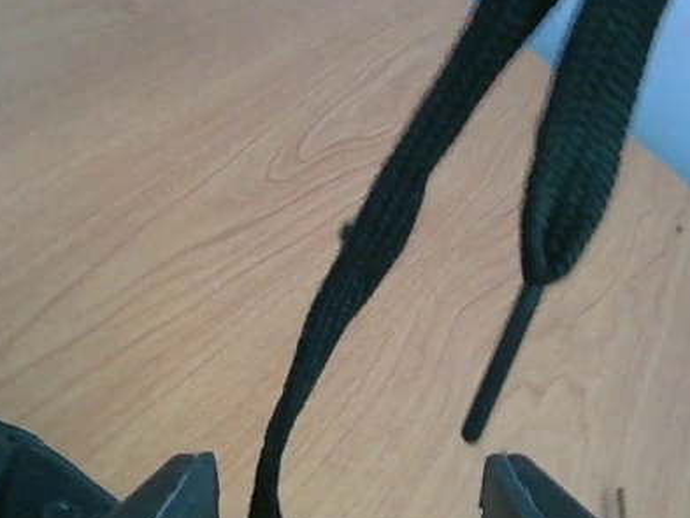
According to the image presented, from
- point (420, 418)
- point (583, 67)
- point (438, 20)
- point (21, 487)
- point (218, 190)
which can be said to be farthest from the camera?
point (438, 20)

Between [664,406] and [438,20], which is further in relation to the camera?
[438,20]

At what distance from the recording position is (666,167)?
0.547m

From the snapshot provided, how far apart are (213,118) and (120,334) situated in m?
0.132

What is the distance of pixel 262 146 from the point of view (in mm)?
342

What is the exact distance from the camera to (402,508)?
26.2cm

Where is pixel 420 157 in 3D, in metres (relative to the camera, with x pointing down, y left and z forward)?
(-0.011, -0.008, 0.076)

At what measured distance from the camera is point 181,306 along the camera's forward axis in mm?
268

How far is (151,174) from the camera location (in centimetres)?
29.9

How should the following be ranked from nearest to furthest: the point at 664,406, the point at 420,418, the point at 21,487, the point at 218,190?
the point at 21,487
the point at 420,418
the point at 218,190
the point at 664,406

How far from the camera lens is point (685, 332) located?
0.422m

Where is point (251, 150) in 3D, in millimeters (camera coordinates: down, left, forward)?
(-54, 46, 337)

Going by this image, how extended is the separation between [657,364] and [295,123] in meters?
0.245

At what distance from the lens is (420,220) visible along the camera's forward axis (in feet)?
1.200

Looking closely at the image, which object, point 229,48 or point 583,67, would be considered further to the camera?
point 229,48

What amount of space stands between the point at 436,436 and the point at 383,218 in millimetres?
226

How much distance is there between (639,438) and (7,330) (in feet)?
0.969

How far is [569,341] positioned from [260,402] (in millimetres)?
185

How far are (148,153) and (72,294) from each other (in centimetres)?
8.2

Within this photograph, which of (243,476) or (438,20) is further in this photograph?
(438,20)

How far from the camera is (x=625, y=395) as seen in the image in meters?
0.361

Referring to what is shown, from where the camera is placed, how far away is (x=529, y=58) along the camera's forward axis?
545 mm

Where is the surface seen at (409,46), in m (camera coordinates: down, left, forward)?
(-0.145, -0.044, 0.467)
